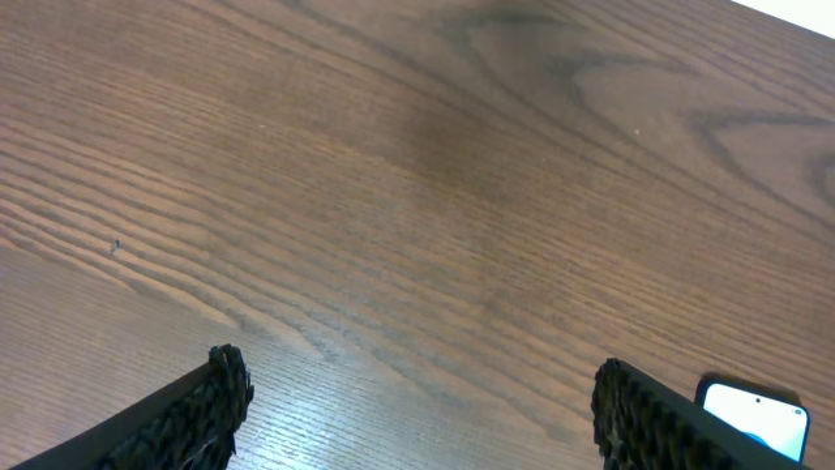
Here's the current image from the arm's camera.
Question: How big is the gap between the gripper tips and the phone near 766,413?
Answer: 31.6 cm

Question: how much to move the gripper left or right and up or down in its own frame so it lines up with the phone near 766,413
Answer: right 23.6 cm, then down 16.2 cm

